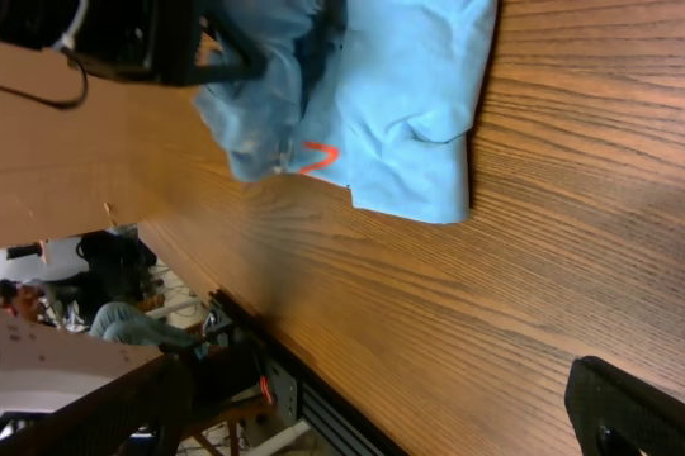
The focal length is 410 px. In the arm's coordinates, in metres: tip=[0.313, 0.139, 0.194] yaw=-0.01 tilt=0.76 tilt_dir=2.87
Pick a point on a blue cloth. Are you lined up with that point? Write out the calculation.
Blue cloth: pixel (360, 100)
Where the gripper would land if it went straight down: (615, 224)
Error right in the picture ≈ -0.180 m
Error up in the picture ≈ 0.073 m
Picture right, in the arm's axes = (cos(yaw), sin(yaw)) = (cos(-0.01), sin(-0.01)) = (1.000, -0.010)
Picture up, in the arm's axes = (-sin(yaw), cos(yaw)) = (0.010, 1.000)
Move = error right × picture right + error up × picture up = -0.180 × (1.000, -0.010) + 0.073 × (0.010, 1.000) = (-0.179, 0.075) m
New position = tip + move = (0.313, 0.139) + (-0.179, 0.075) = (0.134, 0.214) m
Length of the move = √((-0.179)² + 0.075²) = 0.194 m
Lined up (within 0.02 m)? 0.194 ≥ 0.02, so no
